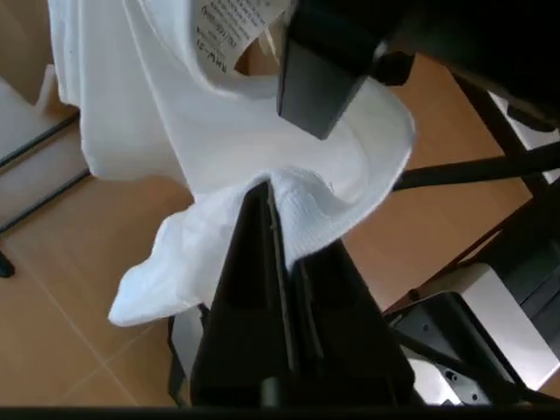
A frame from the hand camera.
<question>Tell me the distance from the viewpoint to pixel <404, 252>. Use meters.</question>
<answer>The depth is 1.440 m.</answer>
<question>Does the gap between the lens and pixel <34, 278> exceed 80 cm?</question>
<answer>Yes.</answer>
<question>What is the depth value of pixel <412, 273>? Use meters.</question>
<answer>I'd estimate 1.441 m.</answer>
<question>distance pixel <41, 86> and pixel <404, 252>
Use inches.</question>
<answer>I get 52.8 in.</answer>
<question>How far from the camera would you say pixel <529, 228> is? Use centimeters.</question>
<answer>Maybe 46.2 cm.</answer>
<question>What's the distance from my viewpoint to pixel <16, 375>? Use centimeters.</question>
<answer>Approximately 104.2 cm.</answer>
